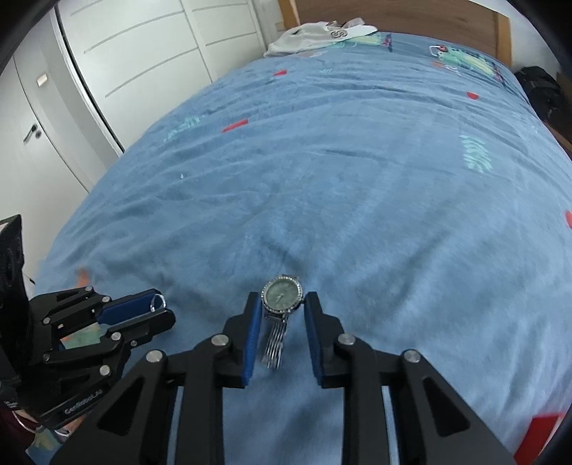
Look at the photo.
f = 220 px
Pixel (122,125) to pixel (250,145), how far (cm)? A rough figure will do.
~96cm.
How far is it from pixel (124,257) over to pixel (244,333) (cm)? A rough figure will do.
~21cm.
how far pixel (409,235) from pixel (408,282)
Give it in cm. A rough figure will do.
~4cm.
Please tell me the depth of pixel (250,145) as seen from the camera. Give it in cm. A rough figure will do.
~26cm.
